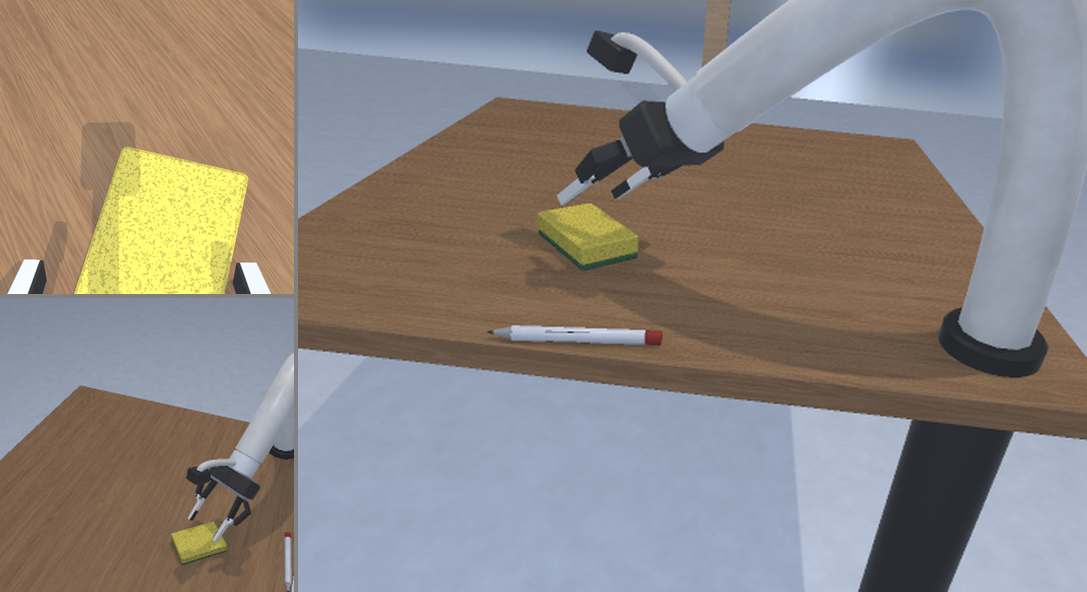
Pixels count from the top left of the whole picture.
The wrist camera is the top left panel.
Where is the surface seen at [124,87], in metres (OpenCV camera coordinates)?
(-0.015, -0.041, 0.223)

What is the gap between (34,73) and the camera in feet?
0.789

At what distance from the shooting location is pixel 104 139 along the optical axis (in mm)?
212

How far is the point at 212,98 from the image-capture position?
0.210 meters

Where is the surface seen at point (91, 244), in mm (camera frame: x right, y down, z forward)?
(-28, 50, 163)

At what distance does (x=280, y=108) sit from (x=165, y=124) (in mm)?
70

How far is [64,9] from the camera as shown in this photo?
0.258 meters

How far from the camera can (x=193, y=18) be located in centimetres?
23.4

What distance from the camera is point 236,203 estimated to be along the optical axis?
15.8 centimetres

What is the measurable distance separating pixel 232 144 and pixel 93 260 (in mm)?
105

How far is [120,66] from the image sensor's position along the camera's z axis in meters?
0.230

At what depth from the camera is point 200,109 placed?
209 mm

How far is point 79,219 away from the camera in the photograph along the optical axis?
19.6cm

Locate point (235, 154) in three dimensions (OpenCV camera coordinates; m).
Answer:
(0.053, 0.004, 0.195)

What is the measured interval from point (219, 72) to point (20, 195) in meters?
0.154
